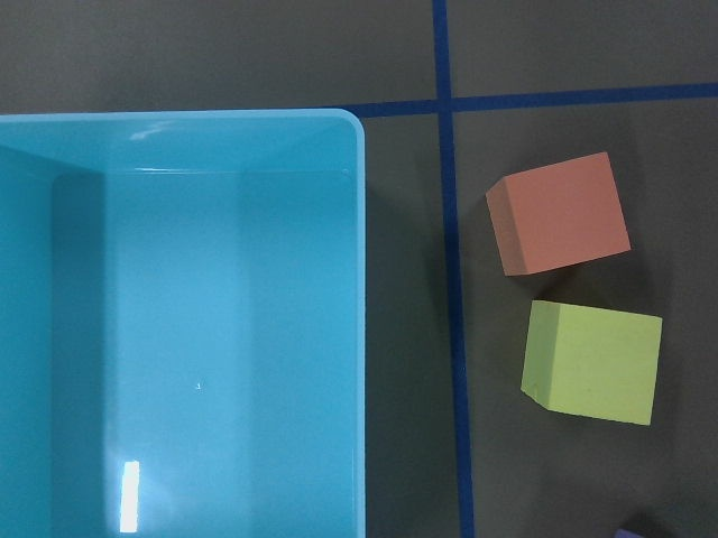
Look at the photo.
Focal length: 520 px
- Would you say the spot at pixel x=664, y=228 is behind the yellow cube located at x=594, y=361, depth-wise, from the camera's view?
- yes
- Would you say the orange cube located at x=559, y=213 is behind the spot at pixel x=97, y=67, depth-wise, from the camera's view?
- no
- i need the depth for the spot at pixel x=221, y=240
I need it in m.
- 0.369 m
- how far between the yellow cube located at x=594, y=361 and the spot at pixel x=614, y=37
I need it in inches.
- 9.0 in
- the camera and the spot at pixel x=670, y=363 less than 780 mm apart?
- yes
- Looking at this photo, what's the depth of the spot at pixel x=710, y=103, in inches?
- 14.2 in
